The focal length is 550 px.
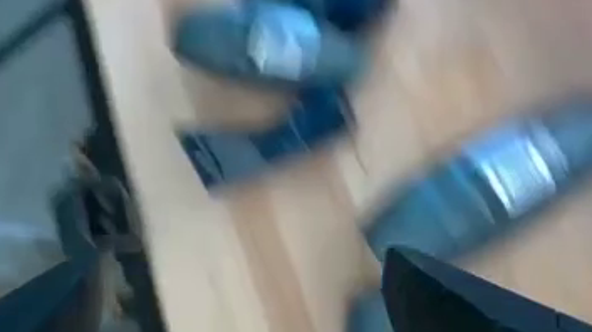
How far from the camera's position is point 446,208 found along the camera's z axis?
241mm

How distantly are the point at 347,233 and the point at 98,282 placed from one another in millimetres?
212

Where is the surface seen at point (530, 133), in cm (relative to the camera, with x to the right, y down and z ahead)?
(9.5, -1.3, 24.6)

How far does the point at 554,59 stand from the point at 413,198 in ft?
0.309

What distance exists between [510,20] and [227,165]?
15.8cm

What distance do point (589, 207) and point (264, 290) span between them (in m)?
0.162

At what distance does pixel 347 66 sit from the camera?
11.65 inches

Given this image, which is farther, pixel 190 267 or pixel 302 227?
pixel 190 267

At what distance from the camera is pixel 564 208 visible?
261 mm

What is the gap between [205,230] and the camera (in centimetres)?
33.5

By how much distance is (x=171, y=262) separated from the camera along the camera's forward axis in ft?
1.121

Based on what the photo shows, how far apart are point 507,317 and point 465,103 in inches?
8.61

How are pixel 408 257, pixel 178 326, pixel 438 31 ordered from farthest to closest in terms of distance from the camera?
pixel 178 326, pixel 438 31, pixel 408 257

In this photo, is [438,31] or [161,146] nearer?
[438,31]

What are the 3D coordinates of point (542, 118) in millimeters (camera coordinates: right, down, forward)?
(102, -20, 251)

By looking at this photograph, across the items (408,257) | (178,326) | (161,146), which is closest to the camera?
(408,257)

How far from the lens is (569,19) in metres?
0.272

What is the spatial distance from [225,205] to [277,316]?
7.3 centimetres

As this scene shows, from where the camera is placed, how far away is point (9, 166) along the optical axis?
170.1cm

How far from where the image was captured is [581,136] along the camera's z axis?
0.802ft

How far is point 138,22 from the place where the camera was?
38.4 cm

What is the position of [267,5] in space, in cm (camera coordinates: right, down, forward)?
(-1.7, -9.0, 31.2)

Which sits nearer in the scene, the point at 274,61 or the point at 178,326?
the point at 274,61
